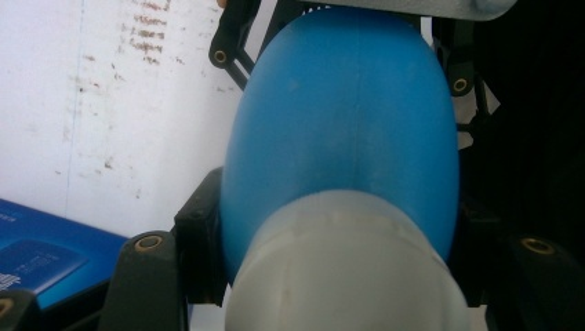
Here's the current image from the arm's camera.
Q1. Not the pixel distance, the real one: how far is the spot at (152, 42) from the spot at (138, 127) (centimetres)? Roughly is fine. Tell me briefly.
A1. I get 8 centimeters.

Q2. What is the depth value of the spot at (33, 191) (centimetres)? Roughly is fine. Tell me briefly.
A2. Approximately 32 centimeters.

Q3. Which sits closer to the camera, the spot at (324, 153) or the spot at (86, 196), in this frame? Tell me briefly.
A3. Going with the spot at (324, 153).

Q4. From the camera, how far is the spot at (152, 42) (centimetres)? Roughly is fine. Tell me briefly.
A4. Roughly 27 centimeters.

